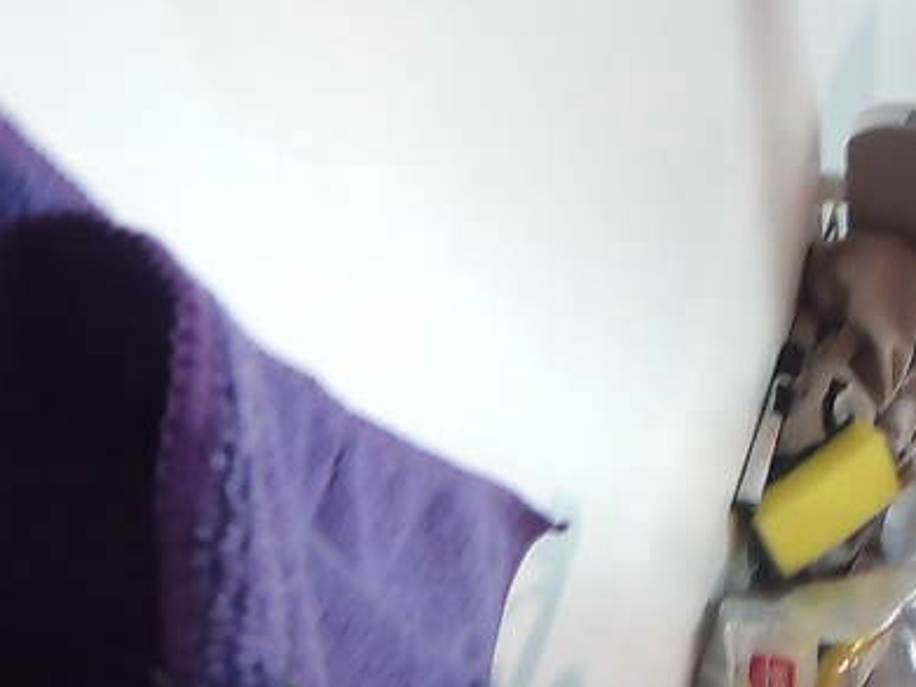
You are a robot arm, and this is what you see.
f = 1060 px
> If the image were mistakenly rotated a full 360 degrees, which side of centre would the yellow sponge land on, right or left?
A: left
B: right
B
> Would turning the camera left swing it toward or away from the yellow sponge?
A: away from
B: toward
A
